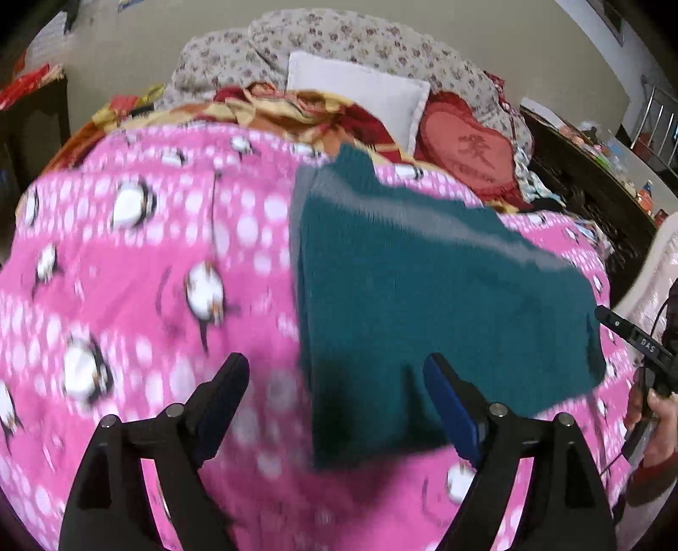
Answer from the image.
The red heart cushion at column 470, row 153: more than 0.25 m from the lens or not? yes
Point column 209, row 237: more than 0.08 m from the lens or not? yes
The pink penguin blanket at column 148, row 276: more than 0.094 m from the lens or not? yes
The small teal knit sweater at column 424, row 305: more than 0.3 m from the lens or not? no
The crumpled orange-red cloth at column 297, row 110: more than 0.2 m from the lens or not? yes
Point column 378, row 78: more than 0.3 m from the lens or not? yes
